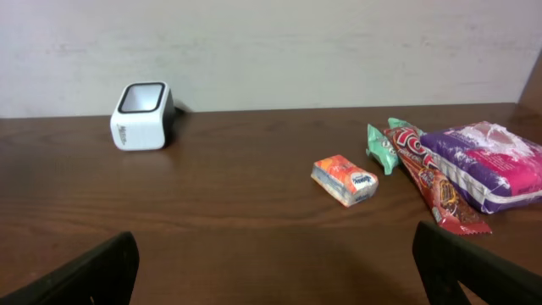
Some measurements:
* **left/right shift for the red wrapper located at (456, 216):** 21 cm to the right
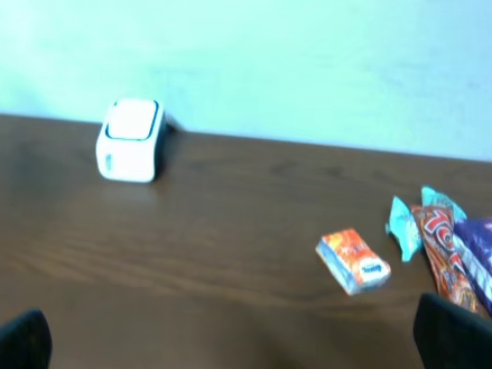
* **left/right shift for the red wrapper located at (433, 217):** 25 cm to the right
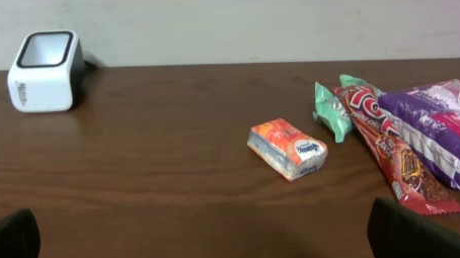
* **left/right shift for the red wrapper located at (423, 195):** 21 cm to the right
